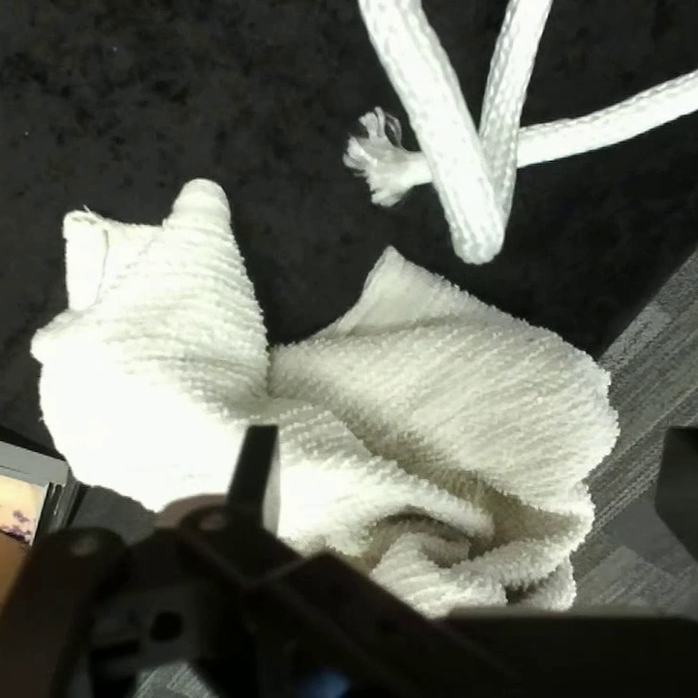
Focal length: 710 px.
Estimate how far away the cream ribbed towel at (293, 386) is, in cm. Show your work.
Actual size: about 21.9 cm
Edges: (68, 302), (590, 499)
Size in pixels = sqrt((590 - 68)^2 + (499 - 302)^2) = 558 px
Distance = focal length * actual size / size in pixels = 710 * 21.9 / 558 = 27.9 cm
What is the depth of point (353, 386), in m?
0.26
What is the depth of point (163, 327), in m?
0.24
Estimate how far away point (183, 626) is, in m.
0.11
